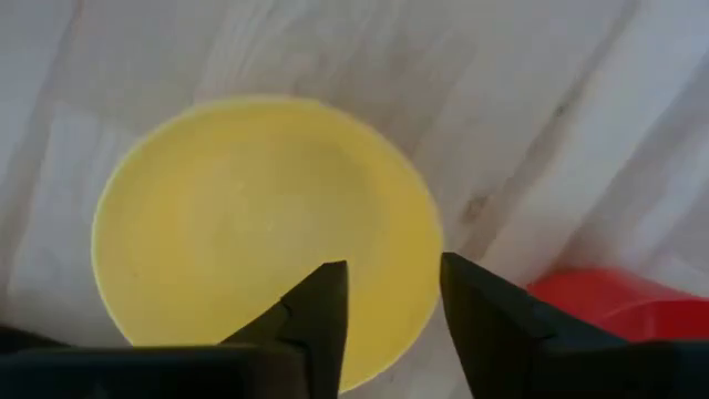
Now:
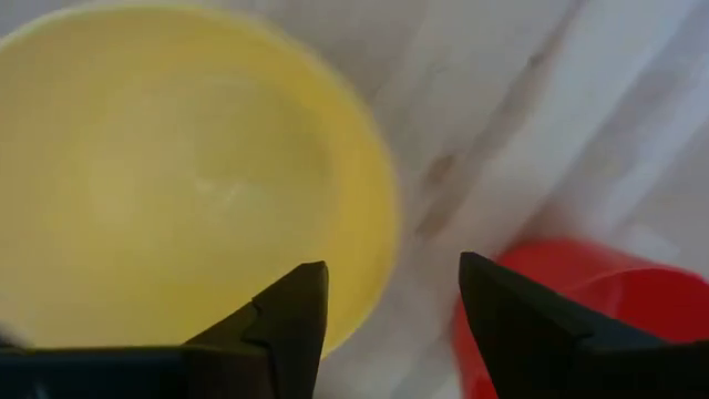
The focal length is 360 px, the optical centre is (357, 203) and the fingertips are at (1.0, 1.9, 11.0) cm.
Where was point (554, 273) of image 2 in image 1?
[587, 302]
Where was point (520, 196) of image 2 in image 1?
[552, 229]
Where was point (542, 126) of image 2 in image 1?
[570, 166]
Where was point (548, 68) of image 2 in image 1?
[572, 116]
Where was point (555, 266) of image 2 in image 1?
[588, 296]
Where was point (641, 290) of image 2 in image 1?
[675, 322]
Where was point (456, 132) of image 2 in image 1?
[489, 174]
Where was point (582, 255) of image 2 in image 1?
[613, 285]
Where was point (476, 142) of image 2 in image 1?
[508, 182]
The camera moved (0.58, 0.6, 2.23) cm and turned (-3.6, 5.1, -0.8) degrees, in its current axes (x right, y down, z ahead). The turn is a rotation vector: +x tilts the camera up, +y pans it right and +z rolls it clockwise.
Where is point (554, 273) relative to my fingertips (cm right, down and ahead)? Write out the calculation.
Same point in image 1: (587, 302)
Lens distortion: small, but the parallax is too slight for a reliable depth
Estimated depth ≈ 14.5 cm
Right of the camera = (x - centre x) · depth / focal length = (554 - 357) · 14.5 / 360 = 7.9 cm
Down from the camera = (y - centre y) · depth / focal length = (273 - 203) · 14.5 / 360 = 2.8 cm
Offset = (right, down, depth) - fingertips = (7.9, 2.8, 14.5) - (1.0, 1.9, 11.0) = (6.9, 0.9, 3.5) cm
Is that point where the fingertips would close? no
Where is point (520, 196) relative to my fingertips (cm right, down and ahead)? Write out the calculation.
Same point in image 1: (552, 229)
Lens distortion: small
With the camera's turn undone = (552, 229) rotated by (3.6, -5.1, 0.8) degrees = (512, 208)
Parallax in y = 208 - 196 = 12 px
Pixels from centre = 208 - 203 = 5 px
Depth = (focal length · move down - pixels from centre · move ahead) / parallax = (360 · 0.6 - 5 · 2.23) / 12 = (216 - 11.15) / 12 = 204.85 / 12 = 17.1 cm
Right of the camera = (x - centre x) · depth / focal length = (520 - 357) · 17.1 / 360 = 7.7 cm
Down from the camera = (y - centre y) · depth / focal length = (196 - 203) · 17.1 / 360 = -0.3 cm
Offset = (right, down, depth) - fingertips = (7.7, -0.3, 17.1) - (1.0, 1.9, 11.0) = (6.7, -2.2, 6.1) cm
Is that point where the fingertips would close? no
